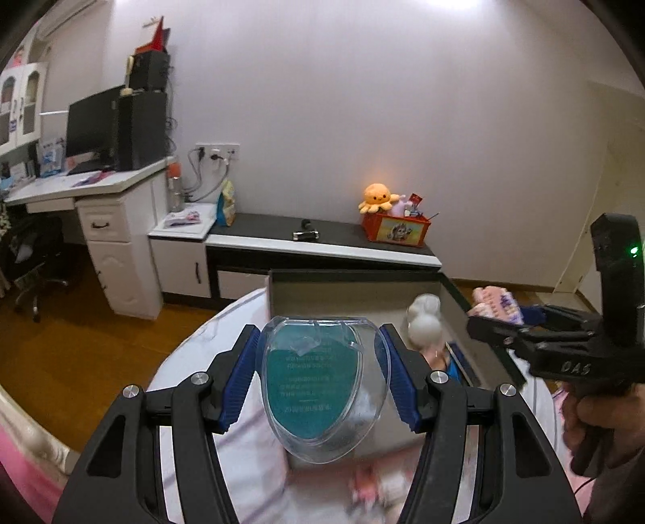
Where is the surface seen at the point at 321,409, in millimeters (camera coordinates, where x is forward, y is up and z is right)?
(97, -64, 2)

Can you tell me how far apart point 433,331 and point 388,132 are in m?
1.21

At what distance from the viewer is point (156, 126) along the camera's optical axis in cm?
88.2

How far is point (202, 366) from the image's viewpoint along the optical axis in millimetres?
237

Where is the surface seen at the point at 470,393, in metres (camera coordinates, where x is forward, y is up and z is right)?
(0.065, -0.044, 0.053)

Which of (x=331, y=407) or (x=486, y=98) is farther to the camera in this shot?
(x=486, y=98)

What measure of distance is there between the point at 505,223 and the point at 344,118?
4.765 ft

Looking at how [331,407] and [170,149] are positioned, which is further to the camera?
[170,149]

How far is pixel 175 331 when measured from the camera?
1070 millimetres

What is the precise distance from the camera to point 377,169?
127.9cm

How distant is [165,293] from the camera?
3.824 ft

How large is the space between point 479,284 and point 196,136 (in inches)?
91.20

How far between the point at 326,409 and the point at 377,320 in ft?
0.83

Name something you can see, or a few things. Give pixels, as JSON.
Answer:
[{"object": "clear heart-shaped case", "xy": [321, 383]}]

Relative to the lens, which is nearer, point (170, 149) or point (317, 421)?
point (317, 421)

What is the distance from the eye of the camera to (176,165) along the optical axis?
1.06 metres

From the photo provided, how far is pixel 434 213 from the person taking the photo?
144.1 cm

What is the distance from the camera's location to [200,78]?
912 mm
